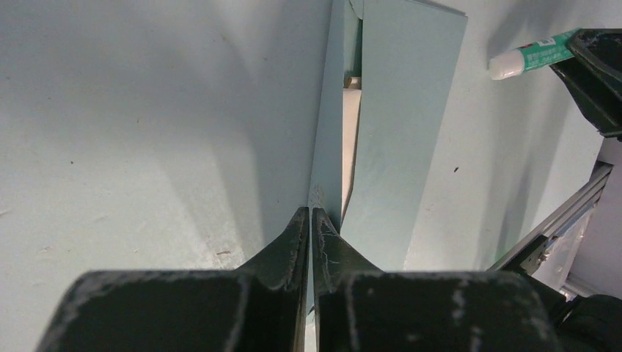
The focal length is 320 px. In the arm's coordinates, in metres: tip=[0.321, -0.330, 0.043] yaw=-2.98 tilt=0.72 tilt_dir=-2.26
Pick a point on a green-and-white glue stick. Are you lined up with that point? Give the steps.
Green-and-white glue stick: pixel (547, 51)
Where the gripper would land if lowered vertically: (277, 190)
Gap right in the image ≈ 0.205 m
Gap up in the image ≈ 0.068 m
Image right, in the arm's axes = (cos(yaw), sin(yaw)) = (cos(-2.98), sin(-2.98)) = (-0.987, -0.161)
Image up, in the arm's axes = (-sin(yaw), cos(yaw)) = (0.161, -0.987)
Move = gap right × image right + gap up × image up = 0.205 × (-0.987, -0.161) + 0.068 × (0.161, -0.987) = (-0.191, -0.100) m
New position = tip + move = (0.321, -0.330) + (-0.191, -0.100) = (0.130, -0.430) m
Length of the move = √((-0.191)² + (-0.100)²) = 0.216 m
Lined up (within 0.02 m)? 0.216 ≥ 0.02, so no
